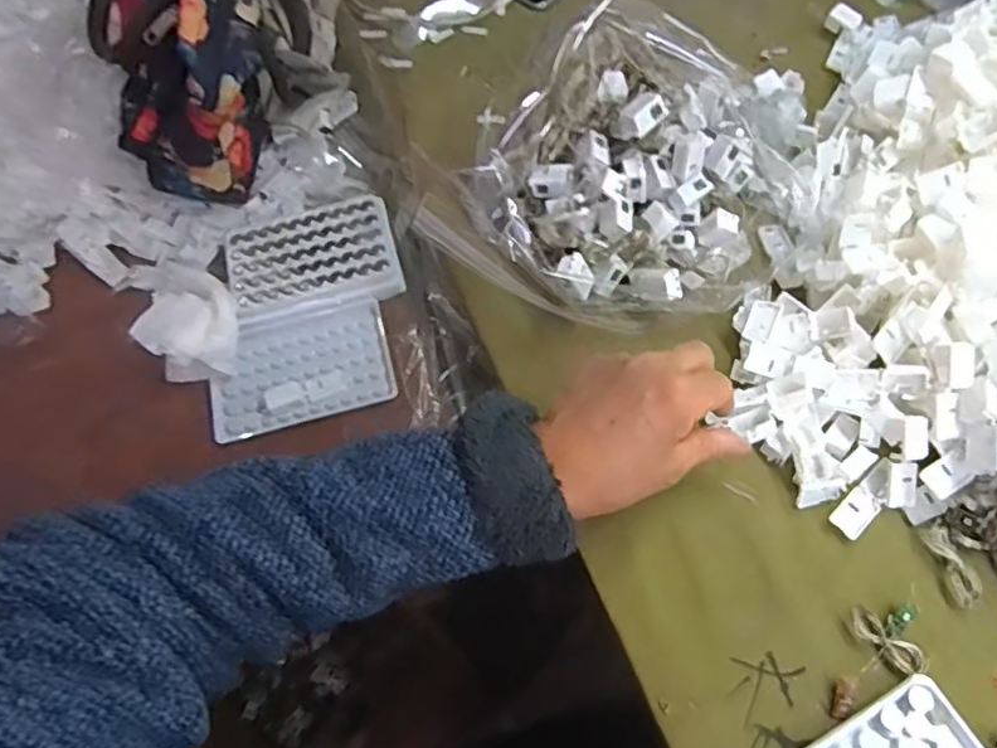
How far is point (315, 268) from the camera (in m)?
0.542
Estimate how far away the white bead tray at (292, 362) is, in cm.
51.8
